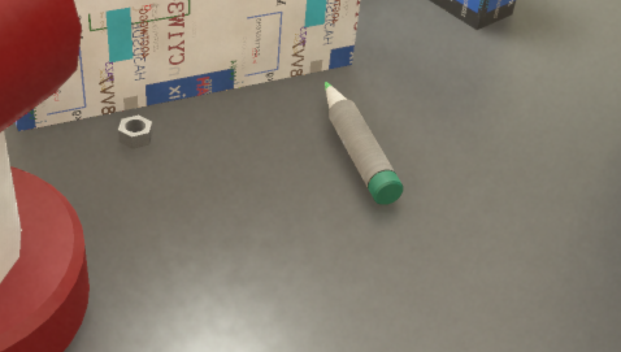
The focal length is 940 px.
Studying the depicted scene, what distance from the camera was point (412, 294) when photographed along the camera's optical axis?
433mm

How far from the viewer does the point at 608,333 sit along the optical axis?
0.425 metres

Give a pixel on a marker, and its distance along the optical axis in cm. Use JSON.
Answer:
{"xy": [363, 148], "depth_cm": 48.5}

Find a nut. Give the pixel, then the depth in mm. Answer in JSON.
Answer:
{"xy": [135, 131], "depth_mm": 505}

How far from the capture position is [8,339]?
1.167 ft

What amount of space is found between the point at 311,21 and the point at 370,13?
0.092m

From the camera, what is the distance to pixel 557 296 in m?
0.439

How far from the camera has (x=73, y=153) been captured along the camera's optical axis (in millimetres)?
487

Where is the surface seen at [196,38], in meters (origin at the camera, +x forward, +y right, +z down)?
(0.506, -0.061, -0.074)

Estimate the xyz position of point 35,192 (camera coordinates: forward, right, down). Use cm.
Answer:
(41.3, -12.1, 0.7)

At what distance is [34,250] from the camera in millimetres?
388

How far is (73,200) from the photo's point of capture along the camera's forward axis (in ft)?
1.514

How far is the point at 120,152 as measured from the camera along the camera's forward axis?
491mm
